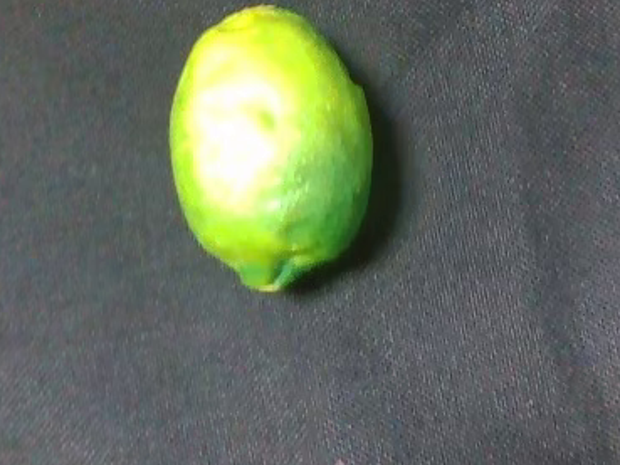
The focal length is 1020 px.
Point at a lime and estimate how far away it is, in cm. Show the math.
Location: (271, 150)
Edges: (271, 5), (271, 291)
Size in pixels = 291 − 5 = 286 px
Physical size ≈ 8.9 cm
Distance from the camera = focal length × physical size / size in pixels = 1020 × 8.9 / 286 = 31.7 cm
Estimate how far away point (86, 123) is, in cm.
35.8
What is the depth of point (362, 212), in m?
0.32
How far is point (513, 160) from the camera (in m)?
0.35
